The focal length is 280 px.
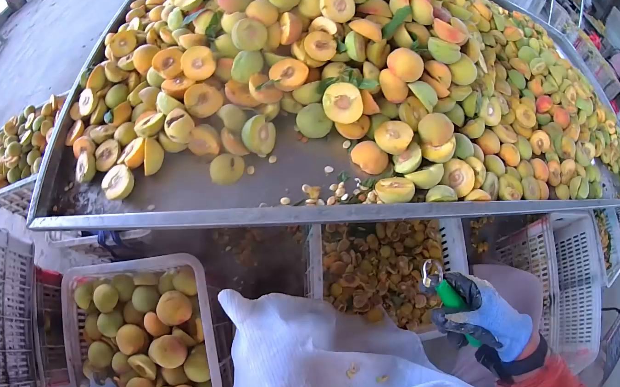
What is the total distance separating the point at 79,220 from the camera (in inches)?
13.63

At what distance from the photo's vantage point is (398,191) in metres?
0.420

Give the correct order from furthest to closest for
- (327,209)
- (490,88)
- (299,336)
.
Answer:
(490,88) > (327,209) > (299,336)

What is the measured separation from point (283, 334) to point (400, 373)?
0.223 metres

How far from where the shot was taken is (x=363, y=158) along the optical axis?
18.44 inches

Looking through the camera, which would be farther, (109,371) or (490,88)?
(490,88)

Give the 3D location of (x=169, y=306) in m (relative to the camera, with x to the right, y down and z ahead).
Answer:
(-0.255, 0.207, 0.440)

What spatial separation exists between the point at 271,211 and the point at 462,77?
1.489 ft

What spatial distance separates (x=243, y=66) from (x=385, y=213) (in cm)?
32.8

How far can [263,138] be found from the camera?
17.84 inches

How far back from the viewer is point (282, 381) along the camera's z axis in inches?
11.23

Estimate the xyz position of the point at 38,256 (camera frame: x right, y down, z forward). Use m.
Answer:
(-1.066, 0.228, 0.706)

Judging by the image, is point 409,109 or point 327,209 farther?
point 409,109

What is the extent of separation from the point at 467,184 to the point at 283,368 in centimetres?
40.6

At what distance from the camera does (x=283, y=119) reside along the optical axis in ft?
1.679

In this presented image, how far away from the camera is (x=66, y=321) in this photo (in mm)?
388

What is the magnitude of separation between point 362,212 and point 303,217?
0.275 feet

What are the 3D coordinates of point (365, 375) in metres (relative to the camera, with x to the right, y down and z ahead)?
(0.095, 0.271, 0.358)

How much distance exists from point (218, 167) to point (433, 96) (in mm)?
391

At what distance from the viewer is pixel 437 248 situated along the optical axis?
638 millimetres

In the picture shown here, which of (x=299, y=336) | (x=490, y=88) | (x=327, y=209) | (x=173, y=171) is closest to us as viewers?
(x=299, y=336)

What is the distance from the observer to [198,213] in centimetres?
37.2

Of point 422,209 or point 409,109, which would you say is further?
point 409,109
